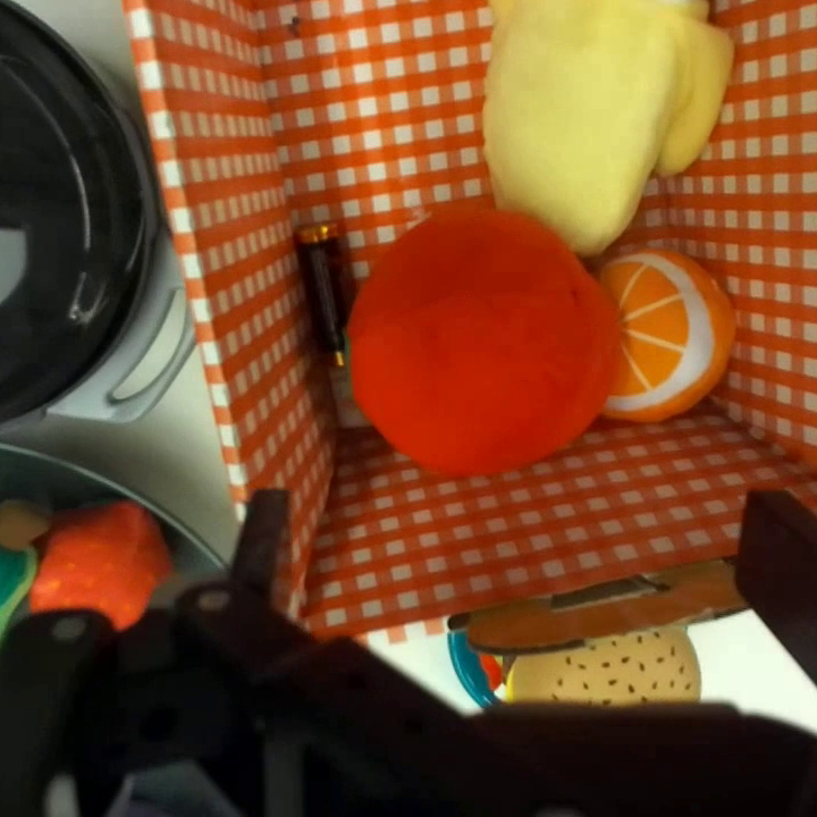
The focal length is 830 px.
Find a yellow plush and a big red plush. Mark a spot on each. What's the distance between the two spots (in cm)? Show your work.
Yellow plush: at (586, 114), depth ≈ 23.6 cm
Big red plush: at (478, 342), depth ≈ 22.7 cm
Offset across the image ≈ 7.3 cm
Depth offset = 23.6 − 22.7 = 0.9 cm
Distance = √(offset across the image² + depth offset²) = √(7.3² + 0.9²) = 7.4 cm
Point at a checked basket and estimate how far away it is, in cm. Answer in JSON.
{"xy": [404, 556], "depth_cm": 25.2}
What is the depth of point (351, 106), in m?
0.28
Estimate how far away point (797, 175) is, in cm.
23.0
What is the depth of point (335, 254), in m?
0.28
